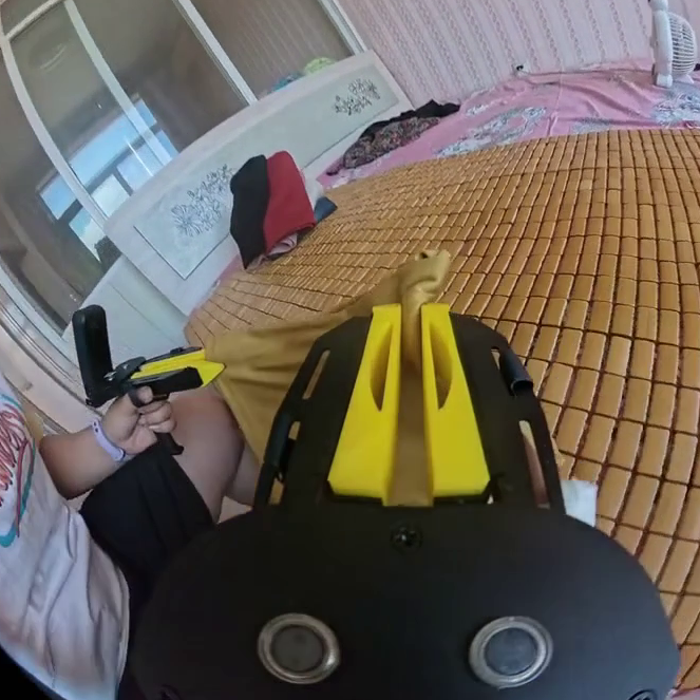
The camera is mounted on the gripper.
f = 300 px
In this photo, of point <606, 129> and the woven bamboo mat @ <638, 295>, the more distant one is point <606, 129>.
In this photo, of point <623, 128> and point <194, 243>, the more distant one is point <194, 243>.
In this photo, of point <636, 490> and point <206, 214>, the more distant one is point <206, 214>.
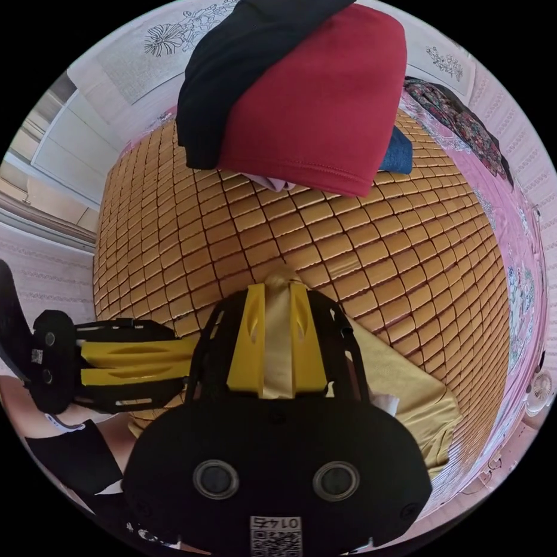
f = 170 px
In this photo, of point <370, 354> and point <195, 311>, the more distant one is point <195, 311>.
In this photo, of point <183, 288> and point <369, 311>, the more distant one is point <183, 288>.
